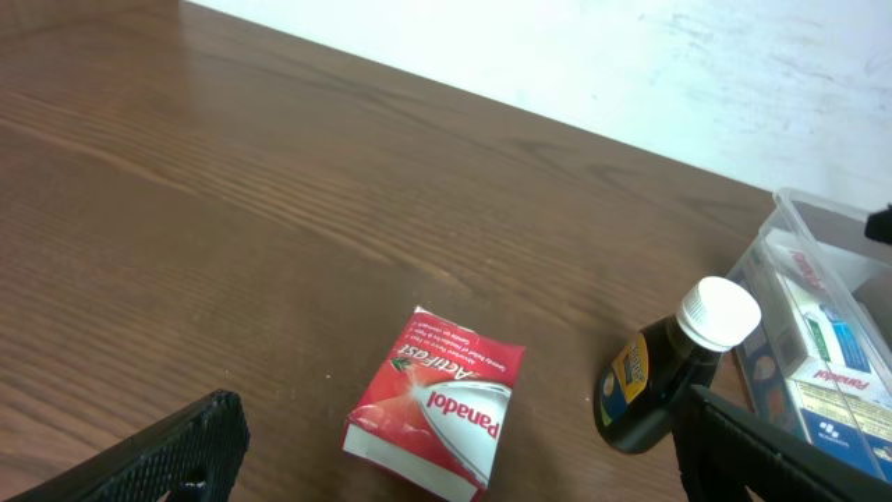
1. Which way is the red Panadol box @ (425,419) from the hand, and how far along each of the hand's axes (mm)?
11 mm to the left, 95 mm down and 89 mm forward in the gripper frame.
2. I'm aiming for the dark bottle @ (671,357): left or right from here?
Looks like right.
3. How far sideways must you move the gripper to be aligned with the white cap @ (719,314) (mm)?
About 122 mm to the right.
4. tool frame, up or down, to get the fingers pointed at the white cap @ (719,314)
In the gripper's own frame, pointing straight at the white cap @ (719,314) requires the gripper to move down.
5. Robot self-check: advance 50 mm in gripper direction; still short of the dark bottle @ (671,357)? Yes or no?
Yes.
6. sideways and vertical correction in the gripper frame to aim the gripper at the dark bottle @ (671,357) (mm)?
The in-plane displacement from the gripper axis to the dark bottle @ (671,357) amounts to 109 mm to the right and 72 mm down.
